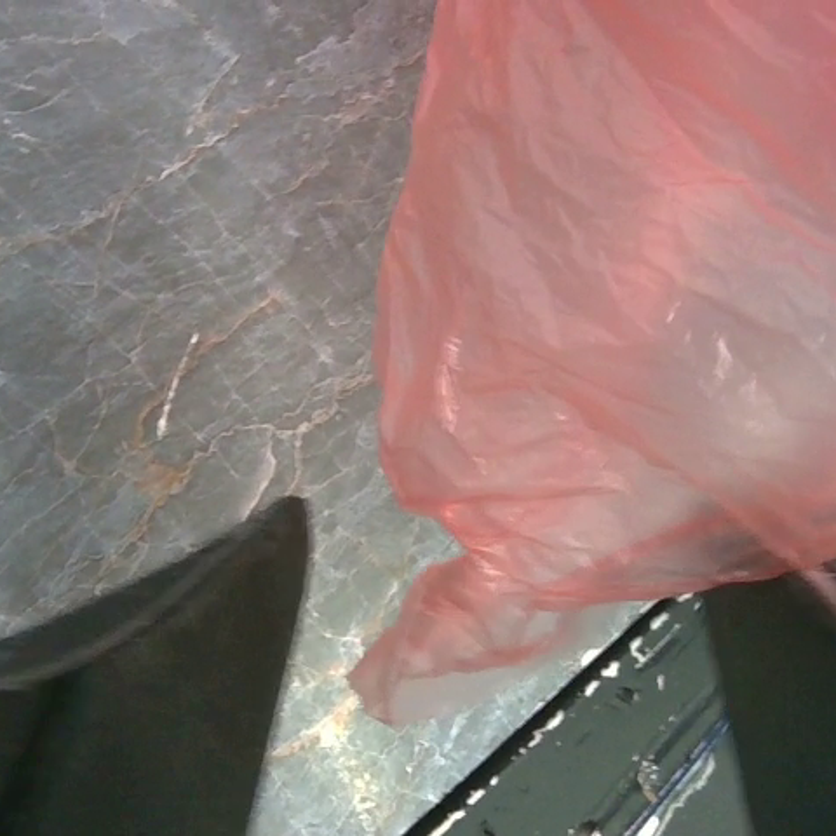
1. How far is the bag @ (x=734, y=314) from where the picture was taken? A rough figure will do.
Roughly 10 cm.
2. Test item: indicate whether the bag @ (x=734, y=314) is located left or right of the gripper.
Right.
